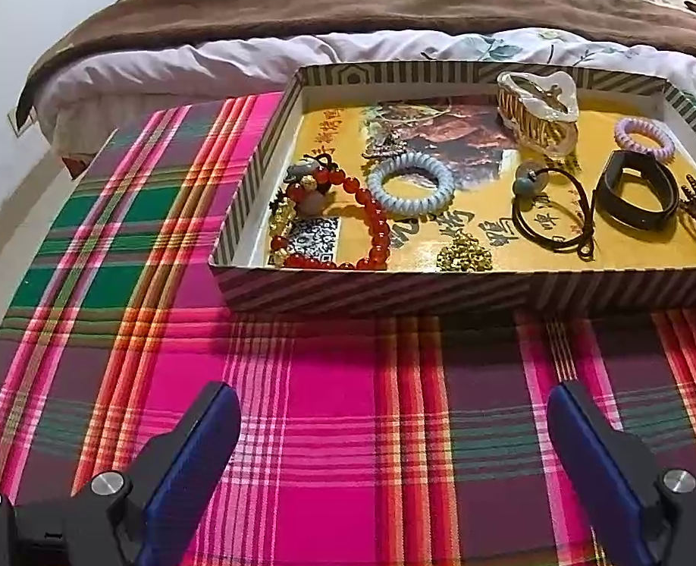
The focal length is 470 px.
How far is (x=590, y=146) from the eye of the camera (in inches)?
11.67

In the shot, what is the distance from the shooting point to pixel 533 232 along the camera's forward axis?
0.789ft

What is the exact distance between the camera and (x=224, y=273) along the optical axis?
0.212 metres

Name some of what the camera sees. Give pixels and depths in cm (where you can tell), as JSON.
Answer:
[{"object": "black cord hair tie", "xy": [553, 214]}, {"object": "black wristband", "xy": [633, 195]}, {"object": "red bead bracelet", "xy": [375, 226]}, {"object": "purple coil tie", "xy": [645, 136]}, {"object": "plaid cloth", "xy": [387, 486], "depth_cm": 17.0}, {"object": "shallow striped box", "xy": [508, 290], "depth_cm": 19.8}]

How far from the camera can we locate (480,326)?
215mm

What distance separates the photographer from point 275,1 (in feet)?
2.408

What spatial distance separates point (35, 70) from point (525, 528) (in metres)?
0.956

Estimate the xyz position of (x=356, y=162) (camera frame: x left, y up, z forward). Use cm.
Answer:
(-0.5, 8.1, 30.7)

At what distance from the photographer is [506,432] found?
0.583ft

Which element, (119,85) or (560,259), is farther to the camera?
(119,85)

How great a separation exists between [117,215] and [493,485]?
11.52 inches

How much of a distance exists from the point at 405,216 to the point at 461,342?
0.087 m

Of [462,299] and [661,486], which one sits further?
[462,299]

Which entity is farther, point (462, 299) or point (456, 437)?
point (462, 299)

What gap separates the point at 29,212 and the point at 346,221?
1461mm

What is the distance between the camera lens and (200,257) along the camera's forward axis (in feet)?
0.878

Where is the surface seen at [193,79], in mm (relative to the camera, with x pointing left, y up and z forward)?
(238, 299, 624)

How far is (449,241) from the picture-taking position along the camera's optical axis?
247mm
